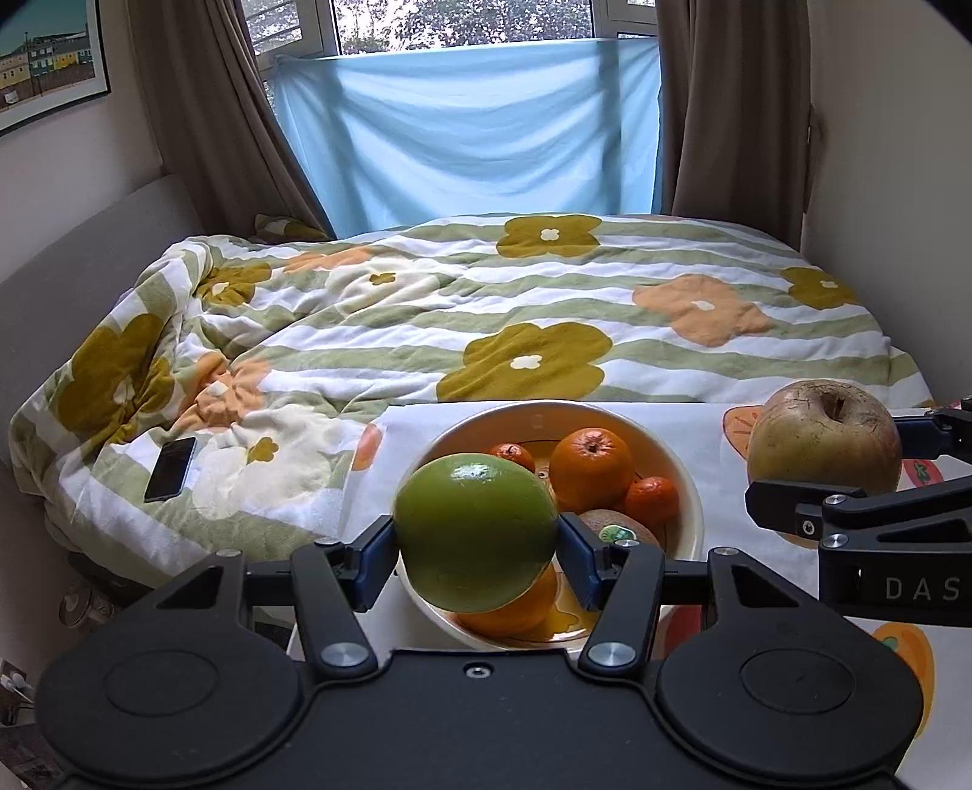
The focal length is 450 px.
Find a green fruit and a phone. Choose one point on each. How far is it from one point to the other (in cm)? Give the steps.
Green fruit: at (474, 533), depth: about 12.3 cm
Phone: at (171, 468), depth: about 63.4 cm
Offset in the image plane: about 51.9 cm
Depth offset = 63.4 - 12.3 = 51.1 cm
Total distance = sqrt(offset in the image plane^2 + depth offset^2) = sqrt(51.9^2 + 51.1^2) = 72.8 cm
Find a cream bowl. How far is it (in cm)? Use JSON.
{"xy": [684, 480], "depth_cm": 27.5}
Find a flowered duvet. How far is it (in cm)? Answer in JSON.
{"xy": [547, 304], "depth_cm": 85.7}
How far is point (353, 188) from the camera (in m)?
1.415
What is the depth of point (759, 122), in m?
0.994
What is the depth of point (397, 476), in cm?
34.7
